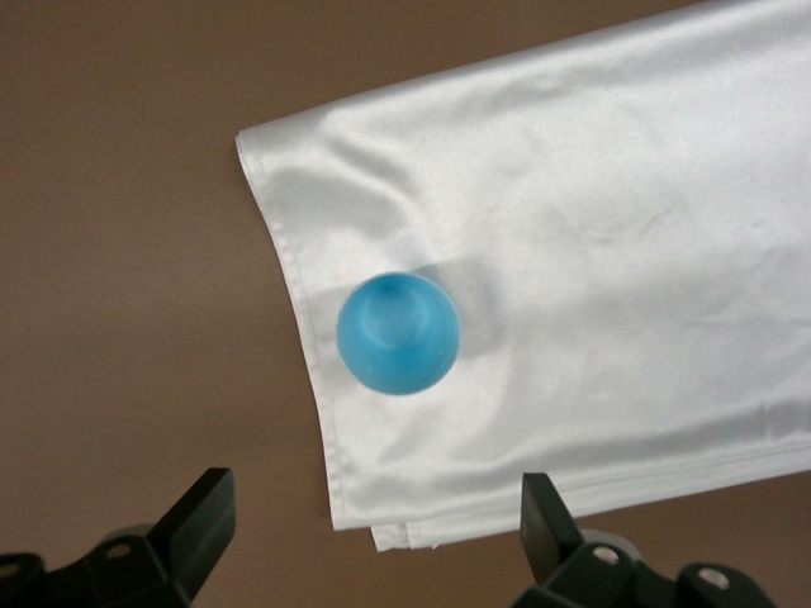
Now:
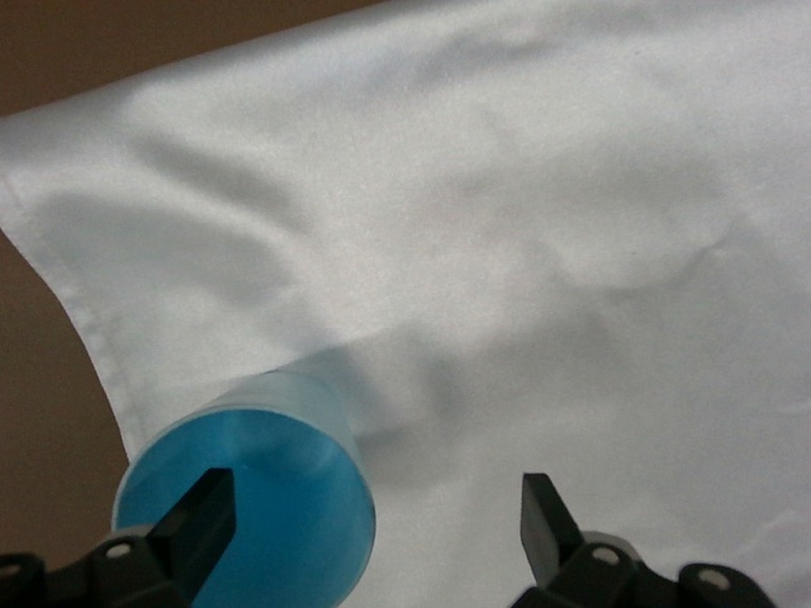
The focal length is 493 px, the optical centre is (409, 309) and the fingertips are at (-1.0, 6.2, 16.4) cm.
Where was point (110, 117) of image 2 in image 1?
[315, 126]
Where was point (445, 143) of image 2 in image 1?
[499, 146]
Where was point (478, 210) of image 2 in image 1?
[517, 187]
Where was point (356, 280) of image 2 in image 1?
[443, 226]
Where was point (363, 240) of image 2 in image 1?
[448, 202]
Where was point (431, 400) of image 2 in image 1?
[483, 301]
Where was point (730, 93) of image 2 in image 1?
[674, 120]
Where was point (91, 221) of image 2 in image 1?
[298, 185]
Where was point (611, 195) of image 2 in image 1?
[599, 180]
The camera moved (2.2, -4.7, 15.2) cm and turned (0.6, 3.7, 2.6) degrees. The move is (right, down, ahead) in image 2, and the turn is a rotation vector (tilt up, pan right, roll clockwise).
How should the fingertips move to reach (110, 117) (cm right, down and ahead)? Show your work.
Same point in image 1: (315, 126)
Lens distortion: small
Corrected for the turn = (315, 126) rotated by (-0.6, -3.7, -2.6) degrees = (274, 134)
Parallax in x = 274 - 110 = 164 px
Pixels from centre = 274 - 409 = -135 px
Depth = (focal length · move right - pixels from centre · move ahead) / parallax = (493 · 2.2 - (-135) · 15.2) / 164 = (1084.6 - (-2052)) / 164 = 3136.6 / 164 = 19.1 cm
Right of the camera ≈ -11.7 cm
Down from the camera ≈ -7.6 cm
Offset = (right, down, depth) - fingertips = (-11.7, -7.6, 19.1) - (-1.0, 6.2, 16.4) = (-10.7, -13.8, 2.7) cm
If I closed now, would that point be between the fingertips? no
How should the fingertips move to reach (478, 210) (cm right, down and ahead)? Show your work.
Same point in image 1: (517, 187)
Lens distortion: small, but there's too little parallax to triangulate reliably
Depth ≈ 21.5 cm
Right of the camera = (x - centre x) · depth / focal length = (478 - 409) · 21.5 / 493 = 3.0 cm
Down from the camera = (y - centre y) · depth / focal length = (210 - 309) · 21.5 / 493 = -4.3 cm
Offset = (right, down, depth) - fingertips = (3.0, -4.3, 21.5) - (-1.0, 6.2, 16.4) = (4.0, -10.5, 5.1) cm
If I closed now, would that point be between the fingertips? no
